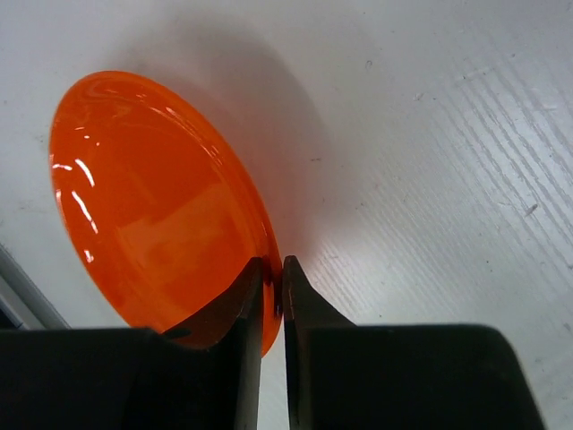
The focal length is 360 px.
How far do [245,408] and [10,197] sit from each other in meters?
0.23

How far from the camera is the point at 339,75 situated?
147 mm

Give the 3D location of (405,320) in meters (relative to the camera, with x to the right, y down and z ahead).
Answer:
(0.058, 0.051, 0.174)

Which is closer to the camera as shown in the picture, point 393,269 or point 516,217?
point 516,217

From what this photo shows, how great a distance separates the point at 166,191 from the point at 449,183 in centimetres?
13.2

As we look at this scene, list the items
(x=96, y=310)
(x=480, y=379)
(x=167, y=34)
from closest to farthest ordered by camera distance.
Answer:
(x=480, y=379) → (x=167, y=34) → (x=96, y=310)

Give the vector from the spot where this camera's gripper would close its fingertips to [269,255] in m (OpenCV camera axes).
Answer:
(-0.002, -0.004, -0.007)

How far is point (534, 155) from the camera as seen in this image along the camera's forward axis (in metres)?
0.14

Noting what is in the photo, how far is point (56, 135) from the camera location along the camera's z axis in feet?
0.58

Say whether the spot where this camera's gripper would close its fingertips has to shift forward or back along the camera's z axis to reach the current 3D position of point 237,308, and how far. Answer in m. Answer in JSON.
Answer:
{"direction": "back", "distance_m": 0.060}

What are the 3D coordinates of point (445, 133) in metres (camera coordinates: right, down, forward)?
(0.064, -0.034, 0.143)

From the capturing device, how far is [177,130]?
16.1 cm

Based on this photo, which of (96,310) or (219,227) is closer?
(219,227)

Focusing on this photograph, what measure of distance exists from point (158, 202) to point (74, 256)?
0.09 metres

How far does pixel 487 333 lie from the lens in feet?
0.11

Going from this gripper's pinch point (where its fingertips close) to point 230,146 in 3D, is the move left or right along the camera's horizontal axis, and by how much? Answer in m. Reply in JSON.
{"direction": "left", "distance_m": 0.022}

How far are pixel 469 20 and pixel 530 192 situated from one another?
0.233 feet

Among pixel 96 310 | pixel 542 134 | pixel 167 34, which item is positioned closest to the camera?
pixel 542 134

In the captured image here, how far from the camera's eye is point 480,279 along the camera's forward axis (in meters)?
0.16

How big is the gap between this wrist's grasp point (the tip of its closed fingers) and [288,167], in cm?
4.6

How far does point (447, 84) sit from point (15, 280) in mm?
293

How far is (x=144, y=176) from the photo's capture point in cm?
17.7

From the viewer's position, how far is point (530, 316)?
0.16 metres

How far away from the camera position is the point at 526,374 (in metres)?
0.17

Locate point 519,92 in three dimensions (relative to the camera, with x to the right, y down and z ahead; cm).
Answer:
(8.7, -4.7, 13.2)

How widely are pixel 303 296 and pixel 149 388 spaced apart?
0.07m

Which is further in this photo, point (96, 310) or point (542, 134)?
point (96, 310)
